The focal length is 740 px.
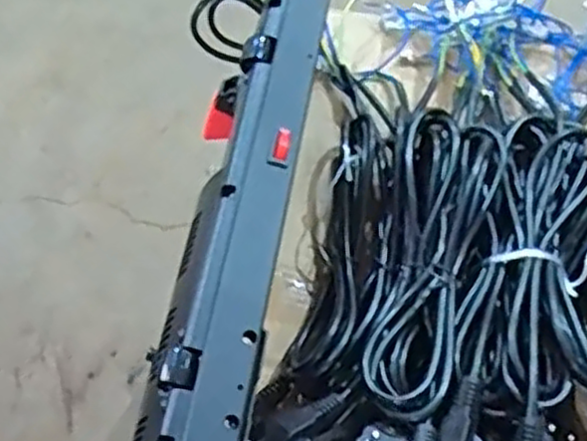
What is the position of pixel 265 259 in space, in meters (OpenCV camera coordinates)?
(-0.017, 0.023, 0.439)

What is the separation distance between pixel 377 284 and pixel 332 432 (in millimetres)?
118

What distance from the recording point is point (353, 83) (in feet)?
2.118

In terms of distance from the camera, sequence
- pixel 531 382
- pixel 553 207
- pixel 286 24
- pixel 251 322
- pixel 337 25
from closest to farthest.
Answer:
pixel 251 322 < pixel 531 382 < pixel 286 24 < pixel 553 207 < pixel 337 25

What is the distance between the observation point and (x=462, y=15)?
690 mm

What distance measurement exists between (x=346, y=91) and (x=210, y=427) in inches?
14.21

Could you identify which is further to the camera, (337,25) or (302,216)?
(337,25)

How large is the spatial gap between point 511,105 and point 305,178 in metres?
0.198

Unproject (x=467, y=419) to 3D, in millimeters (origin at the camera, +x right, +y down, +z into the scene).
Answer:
(104, 119, 448)

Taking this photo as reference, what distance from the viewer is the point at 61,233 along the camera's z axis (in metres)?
1.545

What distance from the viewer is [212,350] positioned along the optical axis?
401 millimetres

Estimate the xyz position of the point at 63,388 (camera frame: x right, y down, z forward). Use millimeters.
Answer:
(-459, 334, 1422)

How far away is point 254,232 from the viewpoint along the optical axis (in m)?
0.443

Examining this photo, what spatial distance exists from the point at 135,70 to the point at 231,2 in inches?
41.37

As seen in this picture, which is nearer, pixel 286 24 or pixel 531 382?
pixel 531 382

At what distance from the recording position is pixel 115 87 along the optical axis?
5.491ft

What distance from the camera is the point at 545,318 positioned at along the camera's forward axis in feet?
1.650

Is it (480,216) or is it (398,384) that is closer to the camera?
(398,384)

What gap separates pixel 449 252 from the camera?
0.522m

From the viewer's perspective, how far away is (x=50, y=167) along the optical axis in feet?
5.394

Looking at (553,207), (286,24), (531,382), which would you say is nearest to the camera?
(531,382)

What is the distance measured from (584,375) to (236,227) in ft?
0.805

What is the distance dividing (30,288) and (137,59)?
586 mm
